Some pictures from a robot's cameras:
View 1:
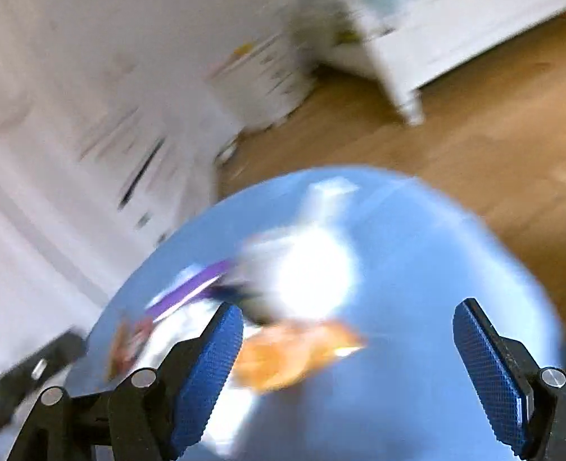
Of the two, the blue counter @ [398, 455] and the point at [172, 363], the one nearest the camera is the point at [172, 363].
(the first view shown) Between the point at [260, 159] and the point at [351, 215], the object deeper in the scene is the point at [260, 159].
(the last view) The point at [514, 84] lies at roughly forty-seven inches from the camera.
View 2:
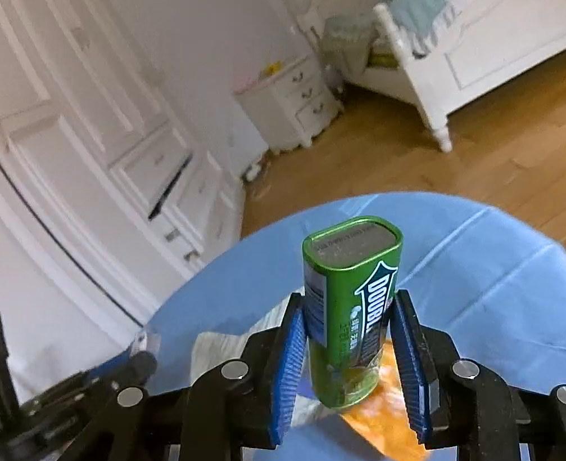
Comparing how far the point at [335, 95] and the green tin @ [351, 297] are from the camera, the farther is the point at [335, 95].
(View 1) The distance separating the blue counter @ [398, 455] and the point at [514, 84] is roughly sixty-four inches.
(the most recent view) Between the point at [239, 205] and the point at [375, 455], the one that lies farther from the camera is the point at [239, 205].
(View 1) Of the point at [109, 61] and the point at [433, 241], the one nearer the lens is the point at [433, 241].
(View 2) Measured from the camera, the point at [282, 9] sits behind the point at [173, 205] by sixty-one inches.
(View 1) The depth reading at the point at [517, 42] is fifty-seven inches.
